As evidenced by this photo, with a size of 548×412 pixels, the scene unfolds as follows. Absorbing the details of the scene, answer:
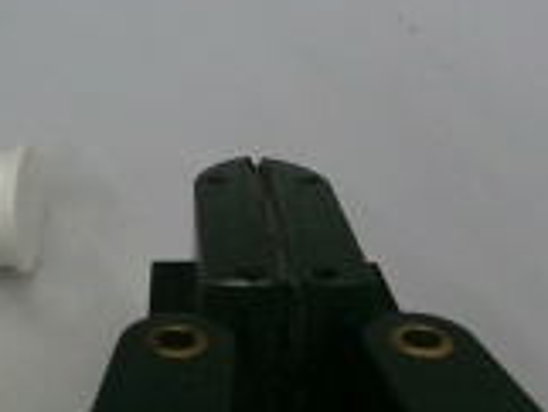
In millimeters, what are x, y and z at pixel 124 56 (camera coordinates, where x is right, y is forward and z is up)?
(-40, 193, 40)

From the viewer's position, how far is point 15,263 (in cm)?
14.7

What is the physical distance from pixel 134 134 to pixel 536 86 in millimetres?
107

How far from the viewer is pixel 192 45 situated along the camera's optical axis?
0.20 metres

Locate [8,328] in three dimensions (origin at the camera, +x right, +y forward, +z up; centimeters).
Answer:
(-5.5, 14.8, -2.5)

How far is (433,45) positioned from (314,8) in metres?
0.04

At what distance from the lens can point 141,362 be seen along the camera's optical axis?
0.202 feet

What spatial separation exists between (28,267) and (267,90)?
7.7 centimetres

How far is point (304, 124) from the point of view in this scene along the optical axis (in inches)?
7.36

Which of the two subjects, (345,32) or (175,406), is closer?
(175,406)

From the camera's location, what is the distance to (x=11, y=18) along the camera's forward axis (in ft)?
0.65

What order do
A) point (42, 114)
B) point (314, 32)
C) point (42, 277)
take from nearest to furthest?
point (42, 277), point (42, 114), point (314, 32)

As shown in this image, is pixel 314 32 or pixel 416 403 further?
pixel 314 32

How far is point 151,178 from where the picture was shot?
17.3 centimetres

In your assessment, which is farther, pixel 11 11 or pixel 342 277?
pixel 11 11

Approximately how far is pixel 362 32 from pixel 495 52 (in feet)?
0.12

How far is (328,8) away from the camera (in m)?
0.21

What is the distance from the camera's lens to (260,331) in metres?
0.07

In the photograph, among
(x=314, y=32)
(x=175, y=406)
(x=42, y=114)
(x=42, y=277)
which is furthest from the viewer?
(x=314, y=32)

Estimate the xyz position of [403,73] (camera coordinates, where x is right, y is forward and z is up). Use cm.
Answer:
(3.4, 20.0, 3.5)

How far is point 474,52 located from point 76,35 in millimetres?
109

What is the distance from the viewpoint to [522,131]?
0.635 feet
